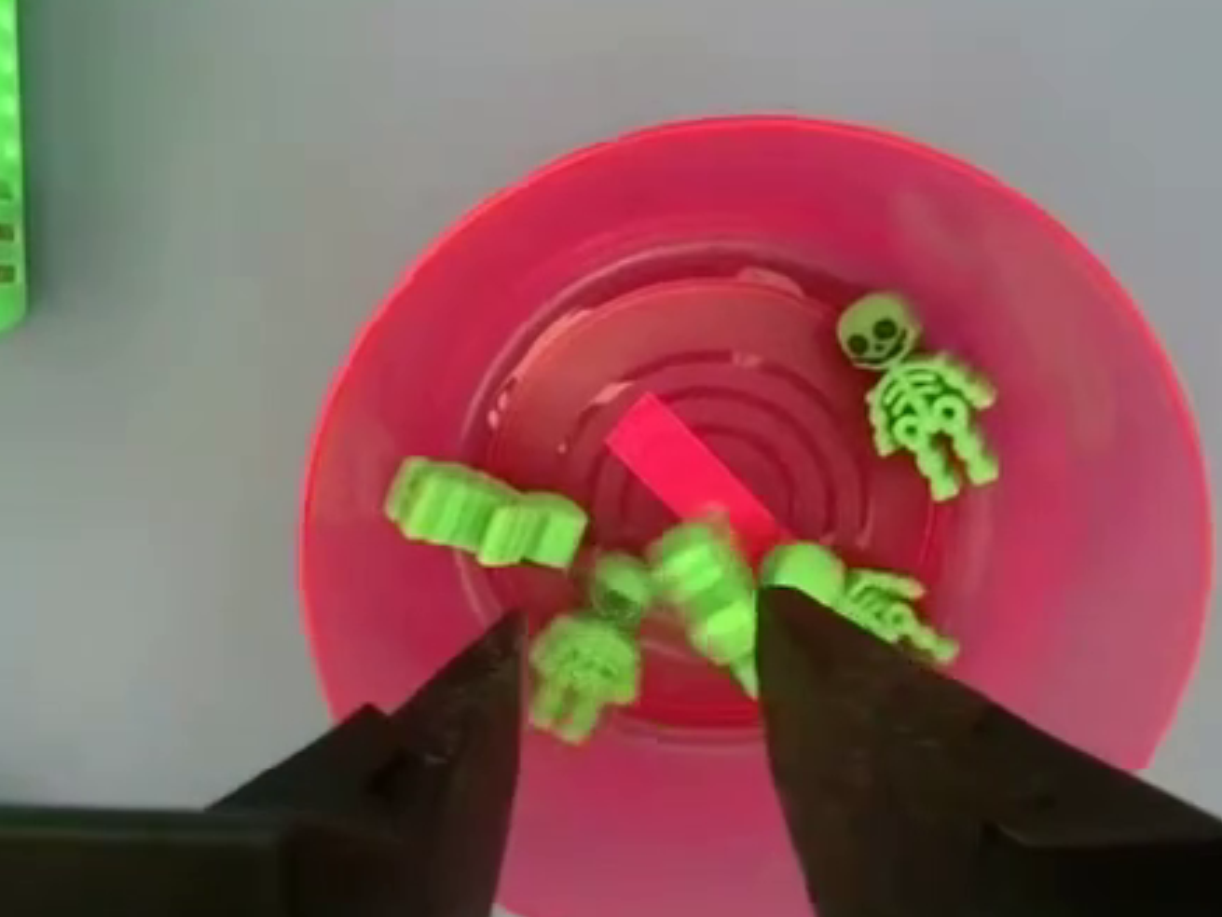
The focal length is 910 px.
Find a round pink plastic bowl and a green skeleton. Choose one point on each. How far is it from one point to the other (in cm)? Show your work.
Round pink plastic bowl: at (655, 272), depth ≈ 15.0 cm
Green skeleton: at (929, 395), depth ≈ 13.8 cm
Gap across the image ≈ 4.6 cm
Depth gap = 15.0 − 13.8 = 1.2 cm
Distance = √(gap across the image² + depth gap²) = √(4.6² + 1.2²) = 4.8 cm
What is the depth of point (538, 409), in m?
0.16
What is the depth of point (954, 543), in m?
0.15
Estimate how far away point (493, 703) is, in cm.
7.9
